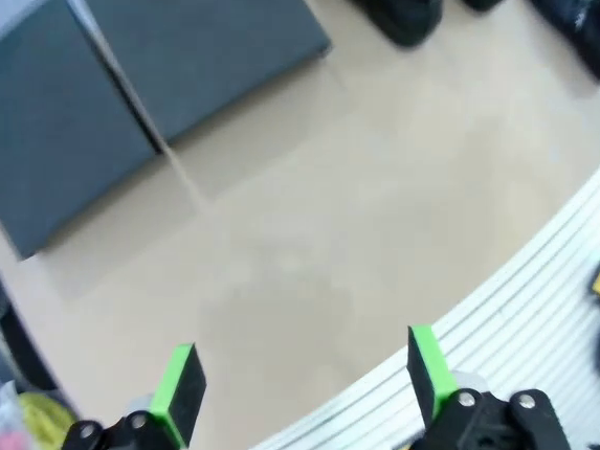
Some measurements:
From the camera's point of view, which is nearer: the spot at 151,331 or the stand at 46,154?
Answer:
The stand at 46,154
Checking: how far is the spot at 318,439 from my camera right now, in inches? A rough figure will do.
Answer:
22in
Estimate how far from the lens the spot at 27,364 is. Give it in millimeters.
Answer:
860mm
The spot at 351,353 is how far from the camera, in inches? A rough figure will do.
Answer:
17in
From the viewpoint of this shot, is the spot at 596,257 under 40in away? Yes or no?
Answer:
Yes
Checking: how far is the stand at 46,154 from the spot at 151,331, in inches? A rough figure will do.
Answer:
9in
